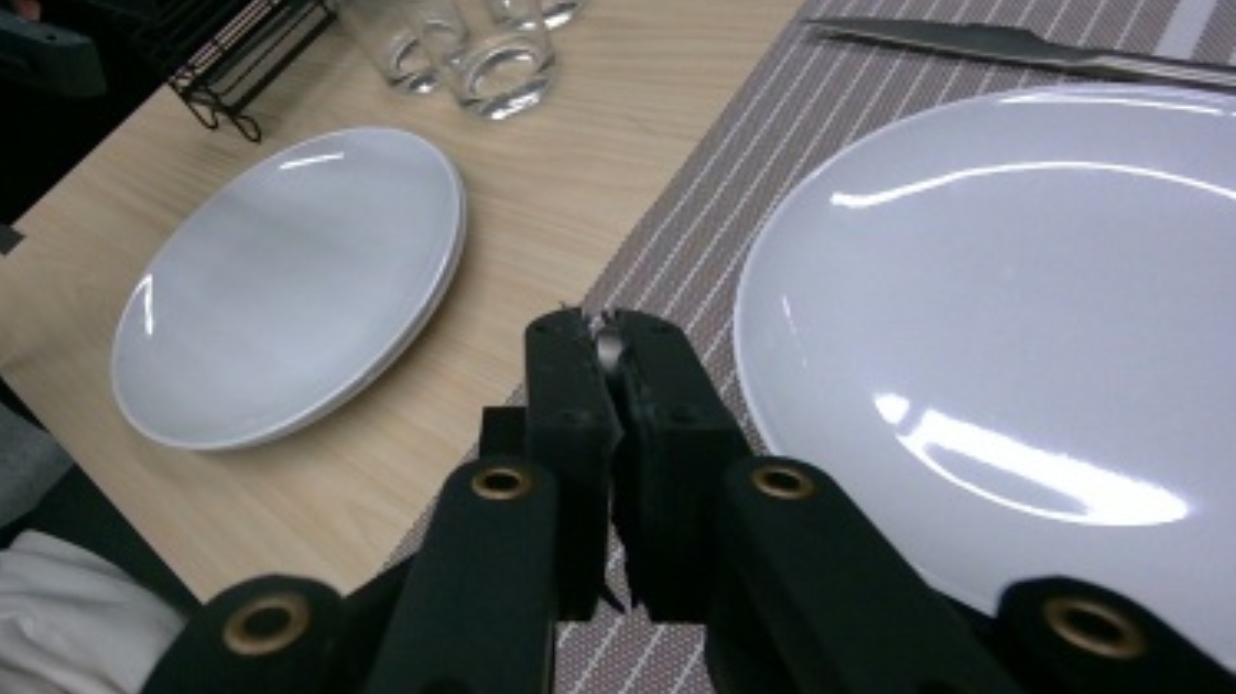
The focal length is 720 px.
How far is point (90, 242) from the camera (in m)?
0.502
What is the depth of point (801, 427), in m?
0.233
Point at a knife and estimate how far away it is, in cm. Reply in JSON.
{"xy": [1006, 44], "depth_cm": 30.7}
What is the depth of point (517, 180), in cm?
37.6
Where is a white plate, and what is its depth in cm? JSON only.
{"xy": [295, 279], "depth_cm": 38.8}
